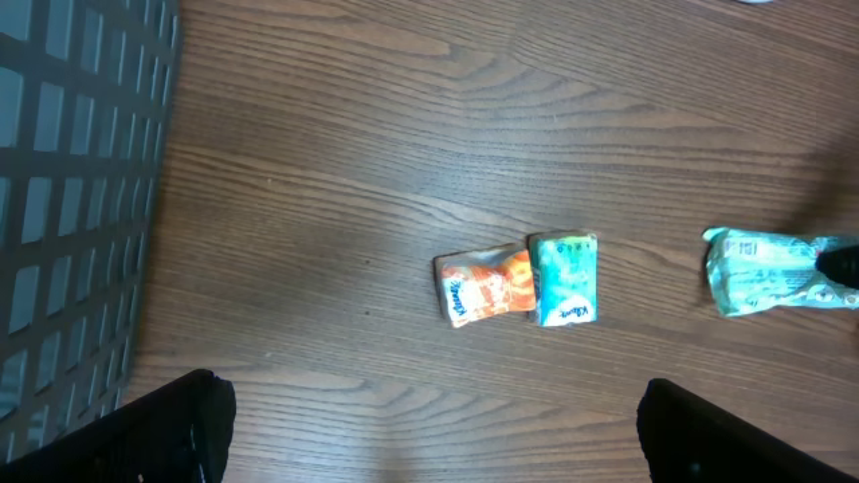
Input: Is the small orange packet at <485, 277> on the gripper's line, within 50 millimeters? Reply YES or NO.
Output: NO
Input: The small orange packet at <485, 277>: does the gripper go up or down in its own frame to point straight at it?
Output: Shift down.
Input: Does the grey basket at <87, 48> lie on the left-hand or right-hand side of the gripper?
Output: Easy: left.
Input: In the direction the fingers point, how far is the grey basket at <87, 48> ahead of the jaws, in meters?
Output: I'd say 0.131 meters.
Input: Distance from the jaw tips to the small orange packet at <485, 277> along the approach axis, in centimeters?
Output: 22.4 centimeters or so.
